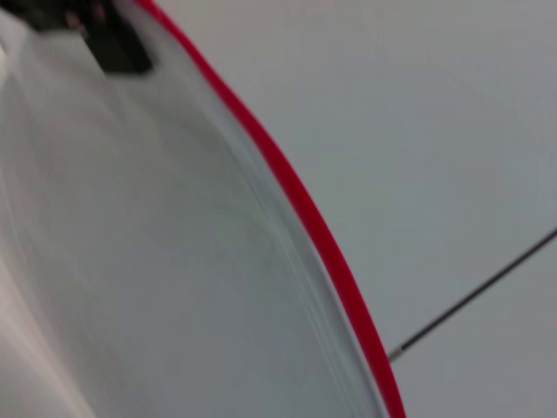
Query: How far off is the spot at pixel x=425, y=38 from whoever took this picture?
Result: 32.5 centimeters
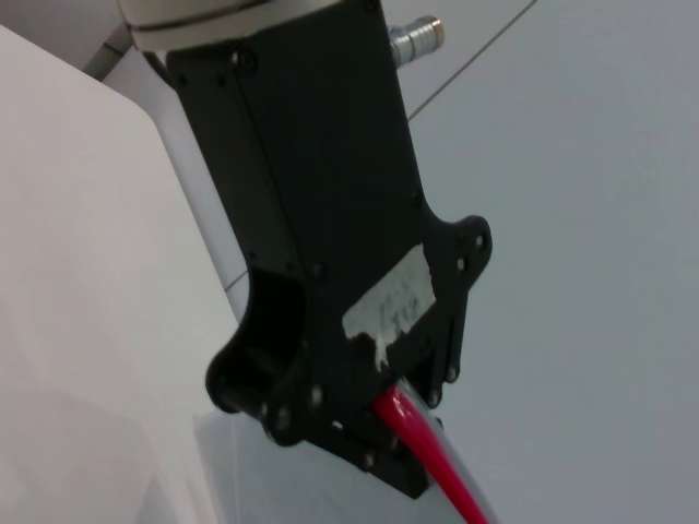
Query: How far off is the spot at pixel x=622, y=378 from whoever took this picture?
Result: 35.2 centimeters
